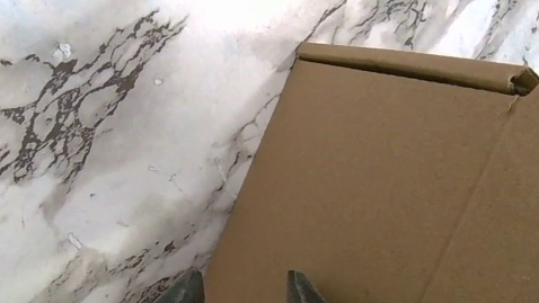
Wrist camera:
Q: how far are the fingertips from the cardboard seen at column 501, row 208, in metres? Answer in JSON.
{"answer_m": 0.075}

